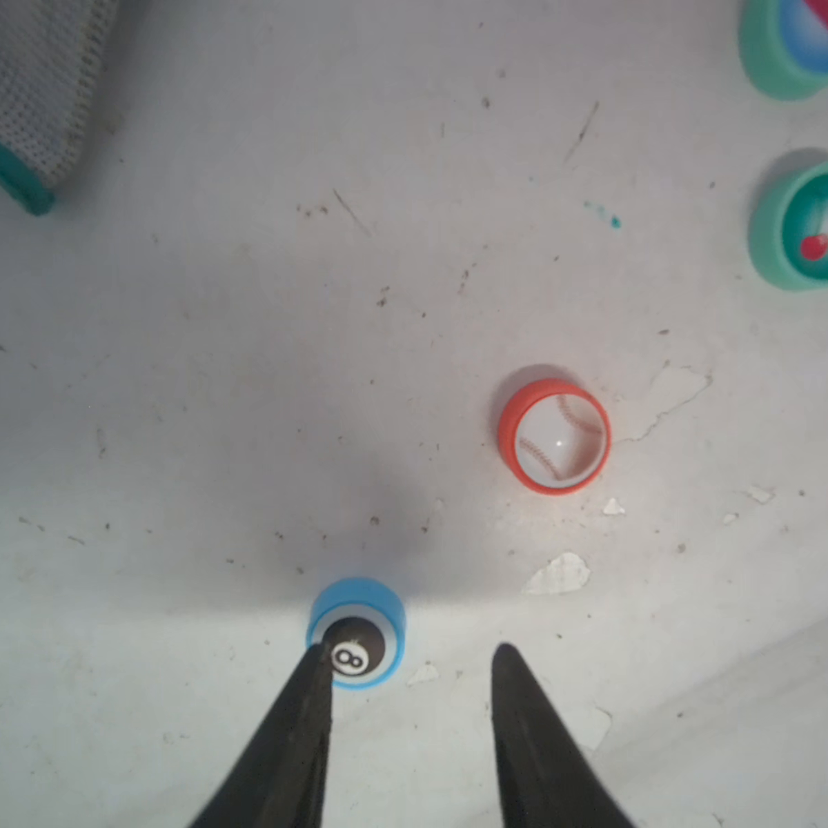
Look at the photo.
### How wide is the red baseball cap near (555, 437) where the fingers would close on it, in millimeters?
28 mm, roughly.

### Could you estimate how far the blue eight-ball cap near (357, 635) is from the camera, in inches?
4.5 in or so.

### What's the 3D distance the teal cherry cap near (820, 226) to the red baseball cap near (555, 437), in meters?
0.073 m

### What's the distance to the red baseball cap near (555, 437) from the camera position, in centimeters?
It's about 11.1 cm away.

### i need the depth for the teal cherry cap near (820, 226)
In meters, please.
0.104 m, roughly.

